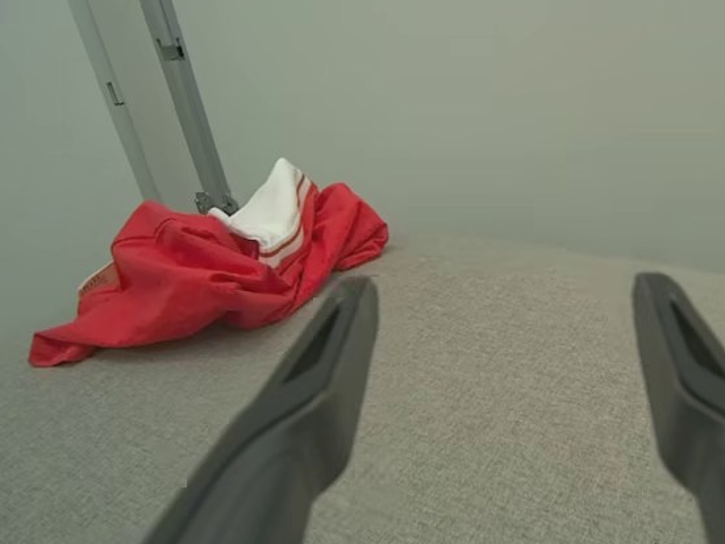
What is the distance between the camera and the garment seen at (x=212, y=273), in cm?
39.9 cm

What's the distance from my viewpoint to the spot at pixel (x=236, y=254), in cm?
42.2 cm

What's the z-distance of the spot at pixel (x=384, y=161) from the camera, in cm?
85.6 cm

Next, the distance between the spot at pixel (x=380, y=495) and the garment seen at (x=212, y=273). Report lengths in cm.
17.3 cm

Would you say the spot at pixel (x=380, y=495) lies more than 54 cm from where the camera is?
nope

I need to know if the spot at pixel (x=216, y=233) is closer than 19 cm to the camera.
nope

